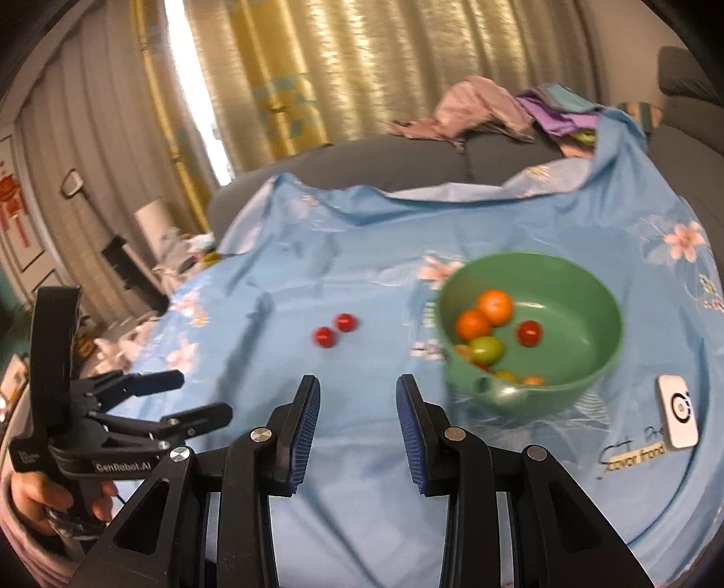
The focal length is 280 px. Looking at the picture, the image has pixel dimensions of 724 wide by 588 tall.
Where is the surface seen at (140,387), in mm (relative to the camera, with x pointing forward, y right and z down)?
(178, -189, 66)

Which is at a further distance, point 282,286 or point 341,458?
point 282,286

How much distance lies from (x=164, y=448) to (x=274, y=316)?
0.362 meters

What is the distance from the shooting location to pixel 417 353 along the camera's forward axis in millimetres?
296

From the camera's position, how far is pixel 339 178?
638mm

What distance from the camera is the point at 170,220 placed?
103.6 cm

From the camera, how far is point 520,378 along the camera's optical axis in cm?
25.4

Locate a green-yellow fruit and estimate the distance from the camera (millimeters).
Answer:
[487, 348], 270 millimeters

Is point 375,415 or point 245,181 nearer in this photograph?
point 375,415

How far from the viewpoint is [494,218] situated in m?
0.529

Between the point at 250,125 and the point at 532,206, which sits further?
the point at 250,125

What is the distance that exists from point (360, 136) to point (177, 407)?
106.6cm

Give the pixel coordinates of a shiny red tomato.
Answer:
[528, 334]

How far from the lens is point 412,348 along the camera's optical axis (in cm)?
30.6

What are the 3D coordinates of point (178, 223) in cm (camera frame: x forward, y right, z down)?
(116.0, -93.4, -44.5)

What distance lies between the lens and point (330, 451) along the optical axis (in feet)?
0.745

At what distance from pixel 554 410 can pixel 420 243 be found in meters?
0.402

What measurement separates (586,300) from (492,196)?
0.396 m

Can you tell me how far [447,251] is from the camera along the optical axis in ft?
1.529
